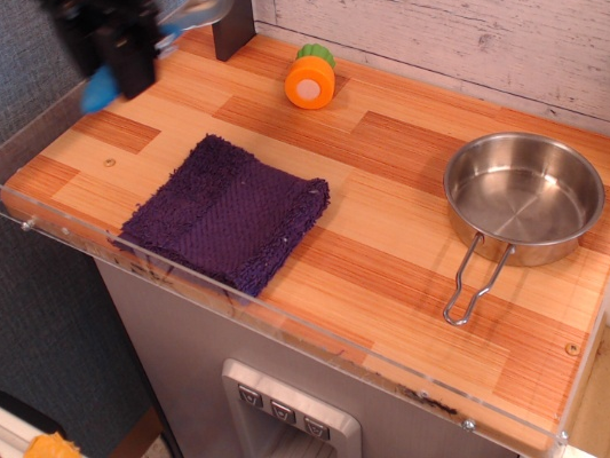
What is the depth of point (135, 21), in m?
0.384
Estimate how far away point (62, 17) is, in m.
0.396
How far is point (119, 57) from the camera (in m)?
0.386
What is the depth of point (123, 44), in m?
0.383
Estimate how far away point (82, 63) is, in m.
0.420
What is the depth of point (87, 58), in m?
0.421
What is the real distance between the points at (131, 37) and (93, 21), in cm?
3.0
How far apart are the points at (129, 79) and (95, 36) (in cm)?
4.4
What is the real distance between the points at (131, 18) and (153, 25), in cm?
1.9
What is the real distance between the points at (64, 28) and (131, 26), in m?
0.046
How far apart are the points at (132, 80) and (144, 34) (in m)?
0.034
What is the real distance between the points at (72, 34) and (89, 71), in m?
0.027
